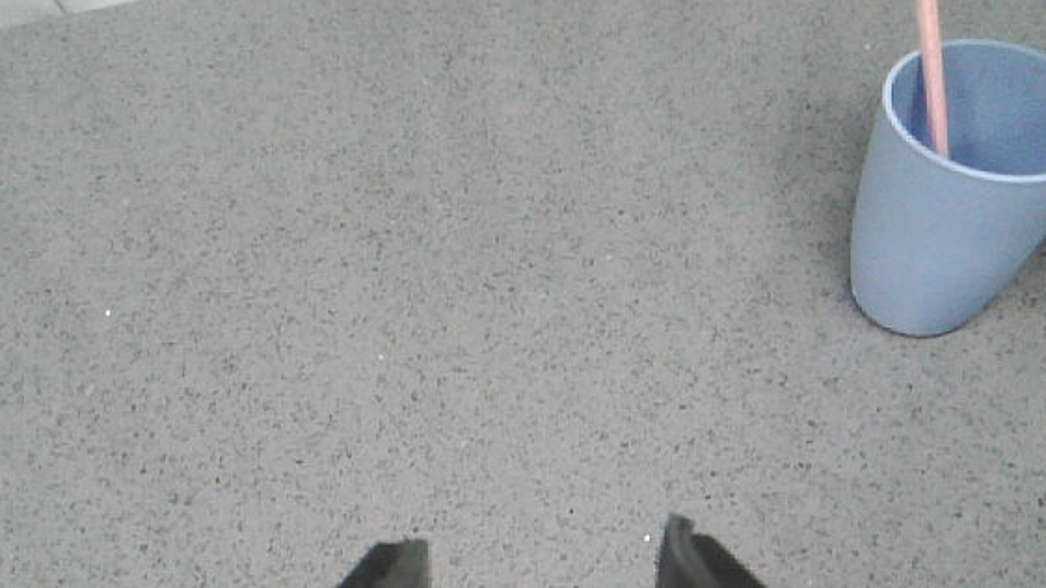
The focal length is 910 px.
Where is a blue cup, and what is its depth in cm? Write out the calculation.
Pixel: (946, 229)
Edges: (873, 126), (1040, 241)
Span in pixels = sqrt((1040 - 873)**2 + (241 - 126)**2) = 203 px
Actual span ~ 7.6 cm
Distance = focal length * actual span / span in pixels = 910 * 7.6 / 203 = 34.1 cm
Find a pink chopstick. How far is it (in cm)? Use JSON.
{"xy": [940, 133], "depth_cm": 35.8}
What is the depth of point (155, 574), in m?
0.36
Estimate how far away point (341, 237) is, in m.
0.46
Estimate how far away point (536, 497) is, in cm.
37.1
